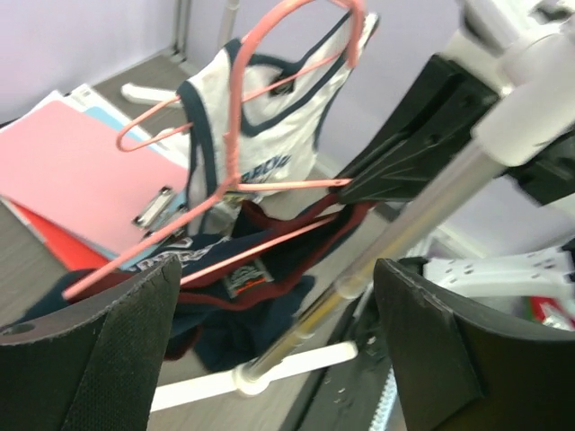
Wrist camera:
For this image, determine the depth of pixel (536, 53). Use millimetres. Roughly is fine. Leave out the unit.

135

depth from camera for pixel (380, 150)
Use millimetres. Roughly is fine. Leave out the unit.

264

Camera-to-pixel (22, 22) range in millimetres? Roughly is fine. Leave out the unit.

571

